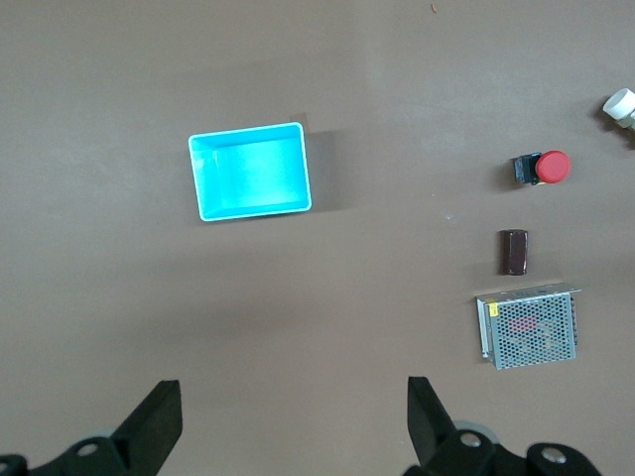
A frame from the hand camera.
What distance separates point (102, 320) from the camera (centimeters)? Looks like 59.8 cm.
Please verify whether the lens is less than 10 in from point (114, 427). no
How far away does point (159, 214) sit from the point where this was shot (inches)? The camera is 22.3 in from point (159, 214).
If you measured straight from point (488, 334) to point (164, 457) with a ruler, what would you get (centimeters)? Around 50.8 cm, point to point.
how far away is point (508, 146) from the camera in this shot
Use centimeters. It's about 52.6 cm away.
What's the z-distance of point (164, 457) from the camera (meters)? Its depth is about 0.132 m.
